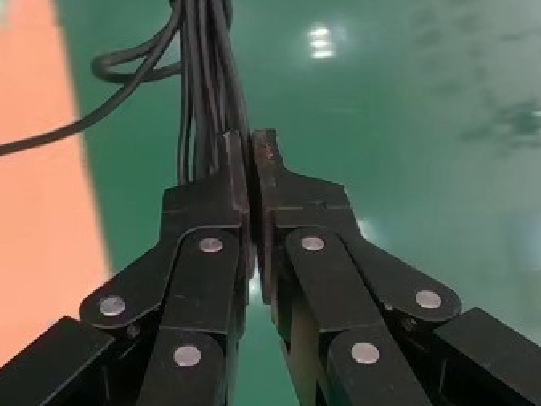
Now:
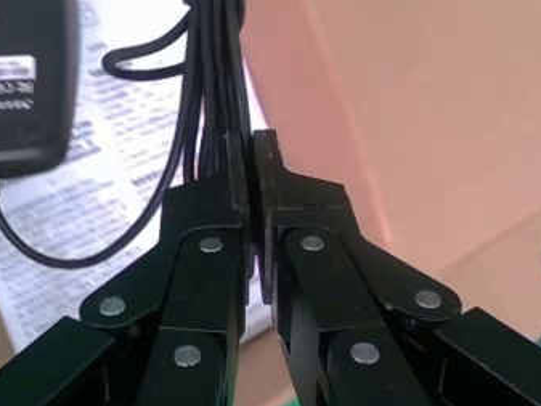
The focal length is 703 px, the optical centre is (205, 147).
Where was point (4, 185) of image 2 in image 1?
out of view
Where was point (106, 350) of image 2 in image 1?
on the gripper
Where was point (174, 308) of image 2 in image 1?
on the gripper
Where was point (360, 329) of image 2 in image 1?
on the gripper
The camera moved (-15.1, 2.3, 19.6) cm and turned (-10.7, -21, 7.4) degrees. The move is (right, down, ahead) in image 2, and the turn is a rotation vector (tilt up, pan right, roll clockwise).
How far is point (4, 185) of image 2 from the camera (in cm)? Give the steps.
In image 1: out of view, so can't triangulate
Depth by eye ≈ 27.9 cm
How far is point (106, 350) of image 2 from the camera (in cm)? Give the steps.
In image 1: it moves with the camera, so can't triangulate
Depth by eye ≈ 9.4 cm
